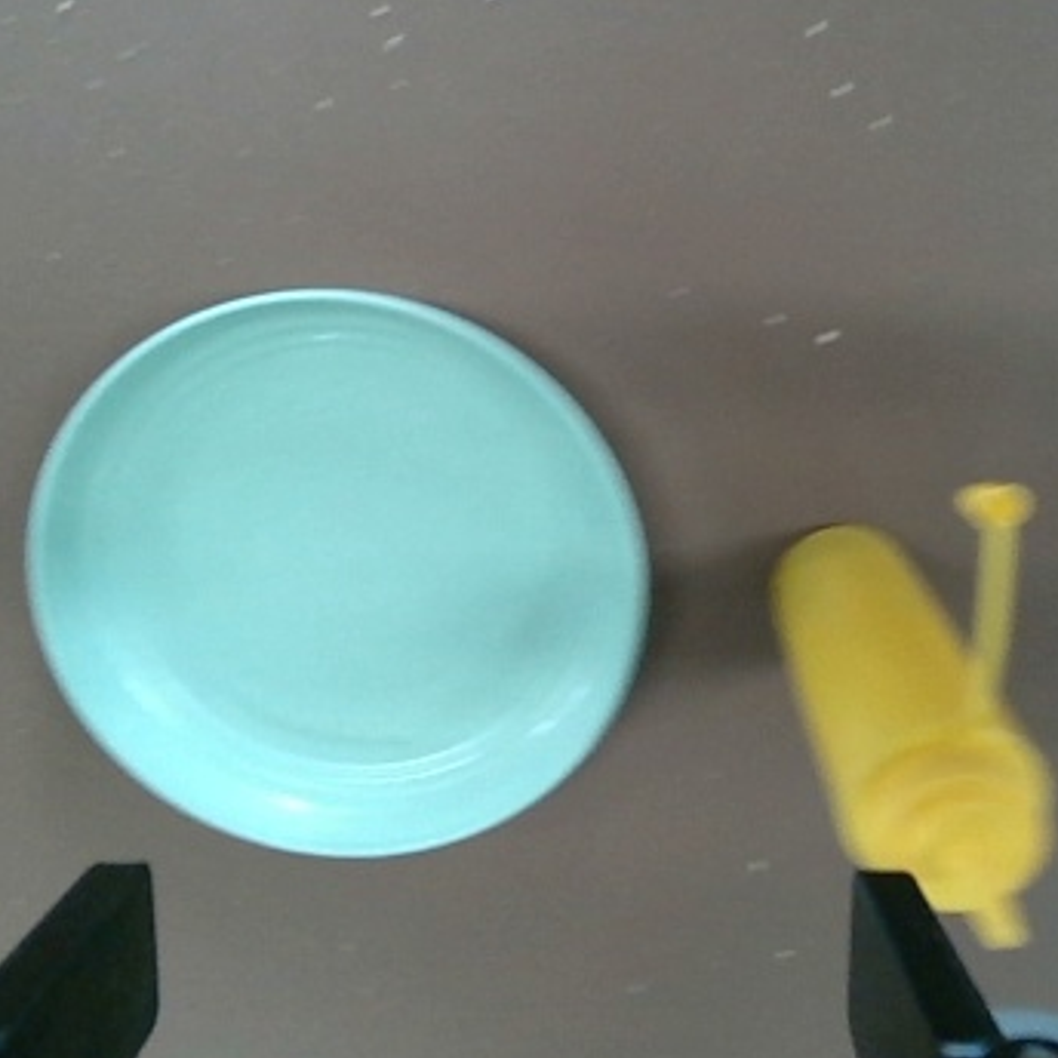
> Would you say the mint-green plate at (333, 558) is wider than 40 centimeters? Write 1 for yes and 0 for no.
0
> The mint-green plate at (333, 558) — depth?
405 millimeters
